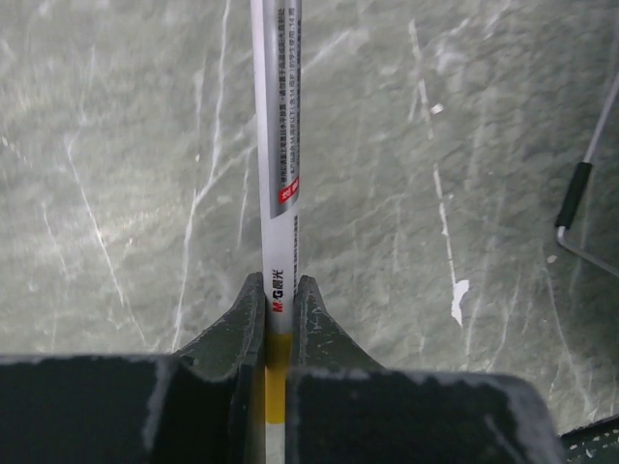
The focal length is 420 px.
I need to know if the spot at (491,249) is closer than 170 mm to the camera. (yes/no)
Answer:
no
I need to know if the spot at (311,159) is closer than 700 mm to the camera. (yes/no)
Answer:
yes
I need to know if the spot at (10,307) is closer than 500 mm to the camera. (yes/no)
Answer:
yes
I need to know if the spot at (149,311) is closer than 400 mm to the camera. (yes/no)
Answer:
yes
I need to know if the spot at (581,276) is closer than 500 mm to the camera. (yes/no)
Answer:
yes
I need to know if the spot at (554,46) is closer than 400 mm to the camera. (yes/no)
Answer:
yes
